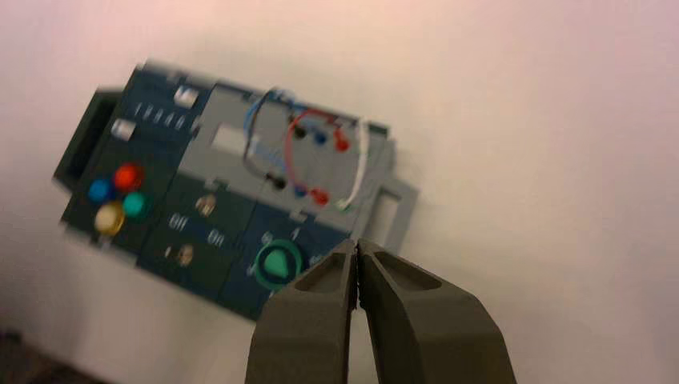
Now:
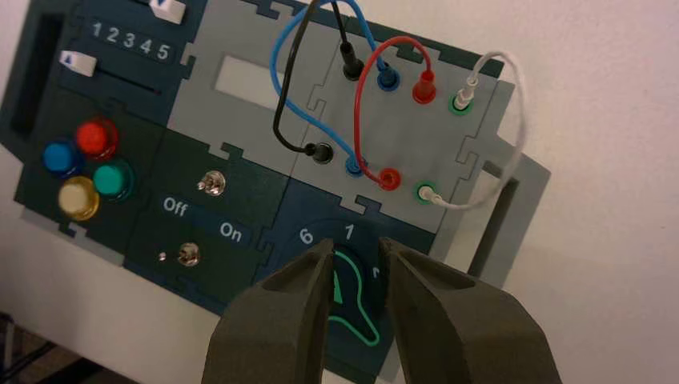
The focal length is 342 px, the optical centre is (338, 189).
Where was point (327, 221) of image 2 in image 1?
[281, 227]
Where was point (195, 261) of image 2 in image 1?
[190, 257]
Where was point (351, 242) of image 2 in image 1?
[297, 240]
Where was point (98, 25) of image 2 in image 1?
[139, 104]
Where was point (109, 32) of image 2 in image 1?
[146, 108]
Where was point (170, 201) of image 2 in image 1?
[176, 216]
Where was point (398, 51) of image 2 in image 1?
[326, 121]
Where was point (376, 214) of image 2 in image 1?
[313, 221]
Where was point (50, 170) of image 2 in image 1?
[91, 198]
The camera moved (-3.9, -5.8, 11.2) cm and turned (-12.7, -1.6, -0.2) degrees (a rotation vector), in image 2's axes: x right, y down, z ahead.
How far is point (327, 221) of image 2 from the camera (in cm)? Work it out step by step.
Match in image 1: (281, 227)
Lens distortion: small
Corrected for the turn = (281, 227) rotated by (12.7, 1.6, 0.2) degrees = (291, 151)
Disparity in y = 151 - 221 = -70 px
Pixels from centre = 151 - 189 = -38 px
Depth = (focal length * move down - pixels from centre * move ahead) / disparity = (342 * (-5.8) - (-38) * 11.2) / (-70) = (-1983.6 - (-425.6)) / (-70) = -1558 / (-70) = 22.3 cm
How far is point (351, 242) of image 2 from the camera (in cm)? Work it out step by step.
Match in image 1: (297, 240)
Lens distortion: small
Corrected for the turn = (297, 240) rotated by (12.7, 1.6, 0.2) degrees = (307, 164)
Disparity in y = 164 - 242 = -78 px
Pixels from centre = 164 - 189 = -25 px
Depth = (focal length * move down - pixels from centre * move ahead) / disparity = (342 * (-5.8) - (-25) * 11.2) / (-78) = (-1983.6 - (-280)) / (-78) = -1703.6 / (-78) = 21.8 cm
